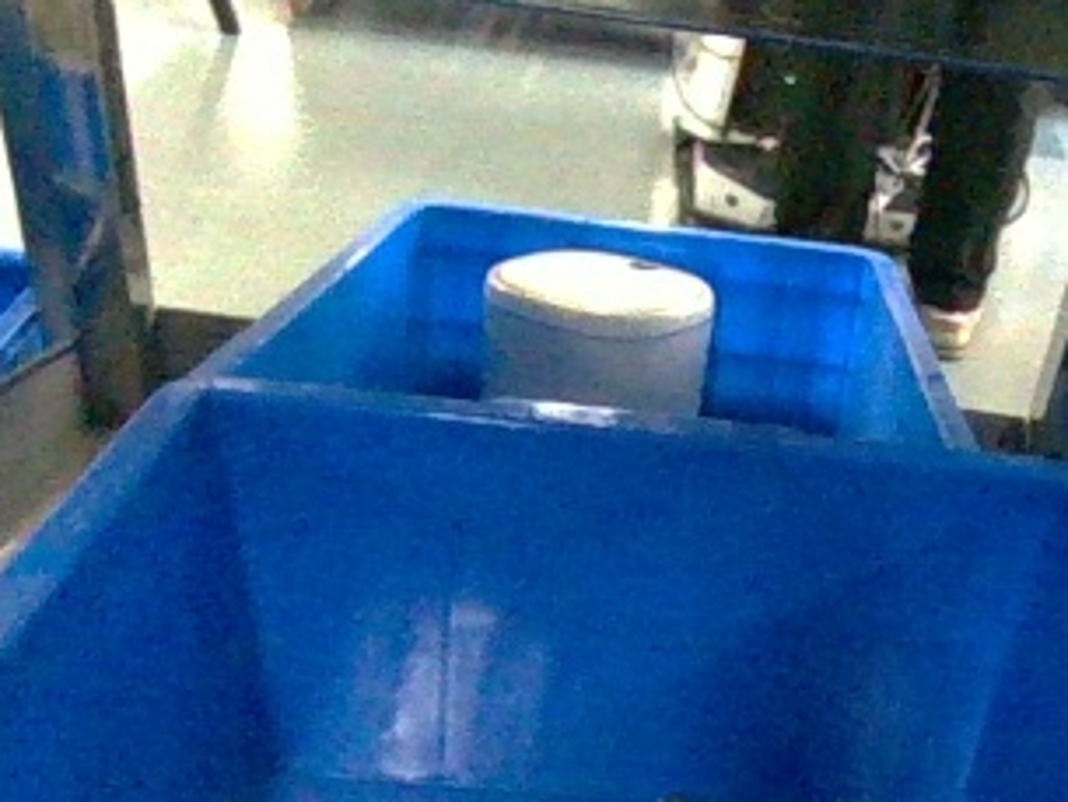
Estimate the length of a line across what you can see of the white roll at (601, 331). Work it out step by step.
True span ≈ 13.6 cm
Opposite edges: (484, 318), (707, 343)
Apparent span = √((707 − 484)² + (343 − 318)²) = 224 px
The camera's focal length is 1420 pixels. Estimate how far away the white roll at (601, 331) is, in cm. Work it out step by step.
Distance from the camera = focal length × true span / apparent span = 1420 × 13.6 / 224 = 86.2 cm
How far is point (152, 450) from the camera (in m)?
0.47
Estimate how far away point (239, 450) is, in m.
0.53
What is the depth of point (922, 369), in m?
0.72
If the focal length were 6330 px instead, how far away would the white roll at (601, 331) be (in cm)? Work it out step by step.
Distance from the camera = focal length × true span / apparent span = 6330 × 13.6 / 224 = 384.3 cm
